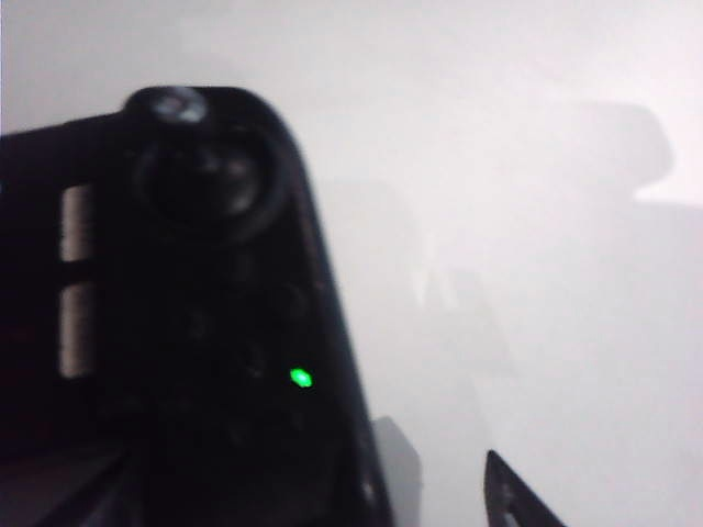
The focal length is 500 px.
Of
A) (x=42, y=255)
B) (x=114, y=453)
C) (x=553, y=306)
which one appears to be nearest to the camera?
(x=114, y=453)

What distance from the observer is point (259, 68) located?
17.1 cm

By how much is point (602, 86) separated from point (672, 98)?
0.023 meters

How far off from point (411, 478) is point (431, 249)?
0.196 ft

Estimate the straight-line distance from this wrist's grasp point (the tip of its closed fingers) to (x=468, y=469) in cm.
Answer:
4.3

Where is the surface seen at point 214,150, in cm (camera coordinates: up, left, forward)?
(2.6, 3.4, 11.9)

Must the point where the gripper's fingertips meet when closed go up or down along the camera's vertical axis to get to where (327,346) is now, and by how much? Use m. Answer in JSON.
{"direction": "up", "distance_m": 0.021}

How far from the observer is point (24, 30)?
17.9cm

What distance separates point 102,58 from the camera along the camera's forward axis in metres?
0.173

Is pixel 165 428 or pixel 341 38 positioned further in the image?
pixel 341 38

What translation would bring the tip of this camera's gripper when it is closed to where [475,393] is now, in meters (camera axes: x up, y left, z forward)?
(0.004, -0.038, 0.029)

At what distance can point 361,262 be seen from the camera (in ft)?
0.459

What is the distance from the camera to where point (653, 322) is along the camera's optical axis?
13.3cm

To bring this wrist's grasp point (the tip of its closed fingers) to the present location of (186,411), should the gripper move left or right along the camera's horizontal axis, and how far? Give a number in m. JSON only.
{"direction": "left", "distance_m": 0.021}

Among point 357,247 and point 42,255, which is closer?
point 42,255

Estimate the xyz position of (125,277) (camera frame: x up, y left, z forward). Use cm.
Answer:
(-0.3, 4.9, 10.5)

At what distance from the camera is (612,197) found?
14.9 cm

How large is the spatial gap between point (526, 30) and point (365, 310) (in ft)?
0.396

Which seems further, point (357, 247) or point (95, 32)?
point (95, 32)

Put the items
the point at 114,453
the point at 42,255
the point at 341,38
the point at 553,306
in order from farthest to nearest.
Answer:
the point at 341,38
the point at 553,306
the point at 42,255
the point at 114,453

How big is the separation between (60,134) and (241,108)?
4.3 centimetres

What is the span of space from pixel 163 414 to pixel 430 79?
5.24 inches

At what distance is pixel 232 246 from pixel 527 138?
102mm

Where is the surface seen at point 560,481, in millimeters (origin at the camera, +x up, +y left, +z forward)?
(-51, -47, 117)

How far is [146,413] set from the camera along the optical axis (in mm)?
89

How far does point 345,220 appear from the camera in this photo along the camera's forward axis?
146mm

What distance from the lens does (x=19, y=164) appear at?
11.7 cm
